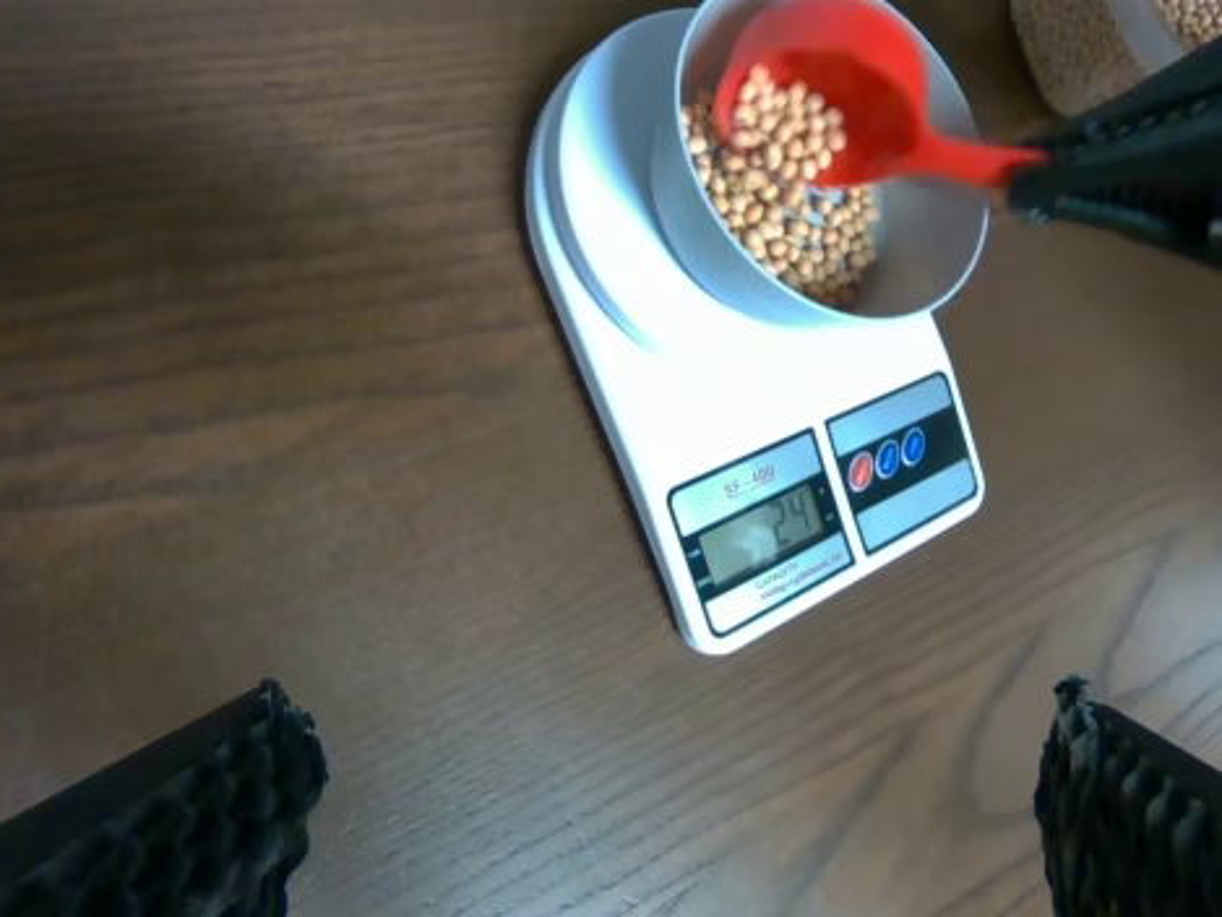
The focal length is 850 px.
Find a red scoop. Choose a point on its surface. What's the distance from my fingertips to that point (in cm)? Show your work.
Where the fingertips would meet: at (678, 747), depth ~ 9.5 cm
Red scoop: at (832, 42), depth ~ 24.3 cm
Forward = object depth - fingertip depth = 24.3 - 9.5 = 14.8 cm
Right of the fingertips ~ 4.3 cm
Down from the fingertips ~ -15.1 cm
Distance = sqrt(forward**2 + right**2 + down**2) = sqrt(14.8**2 + 4.3**2 + (-15.1)**2) = 21.6 cm
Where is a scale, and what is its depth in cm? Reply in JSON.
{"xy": [788, 431], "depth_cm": 31.4}
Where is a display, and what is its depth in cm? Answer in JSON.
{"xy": [769, 527], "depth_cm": 30.8}
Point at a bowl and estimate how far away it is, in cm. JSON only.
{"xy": [931, 230], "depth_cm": 30.4}
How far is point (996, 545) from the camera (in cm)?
37.9
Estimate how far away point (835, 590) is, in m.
0.32
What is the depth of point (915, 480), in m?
0.34
